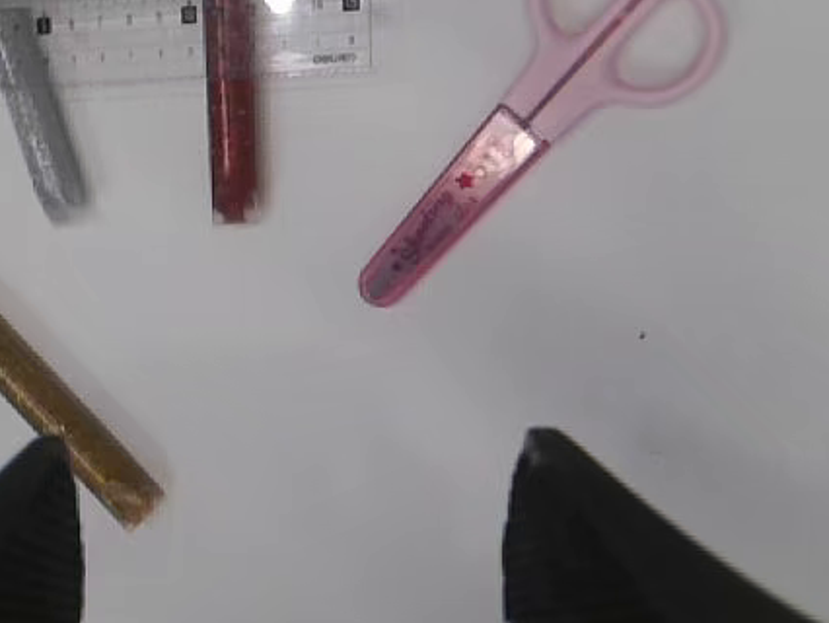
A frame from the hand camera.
Q: gripper close to the silver glue pen at pixel [22, 71]: should it move right or left to back off? Answer in JSON.
A: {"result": "right"}
Q: If the gold glue stick at pixel [108, 470] moves to the left, does it get farther from the gripper? Answer in JSON.
A: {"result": true}
Q: Hey, the gripper's getting a bit close to the pink scissors at pixel [571, 76] — which way should it scoot sideways to back off? Answer in JSON.
A: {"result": "left"}
Q: Looking at the picture, are the fingertips to the right or to the left of the ruler at pixel [125, 34]? Answer in JSON.
A: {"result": "right"}
Q: If the silver glue pen at pixel [22, 71] were slid to the gold glue stick at pixel [108, 470], which way would it move in the image, down or up? Answer in JSON.
A: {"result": "down"}
Q: In the direction the gripper is pointing, would moving 10 cm leave the fingertips short of the ruler at pixel [125, 34]? Answer in JSON.
A: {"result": true}
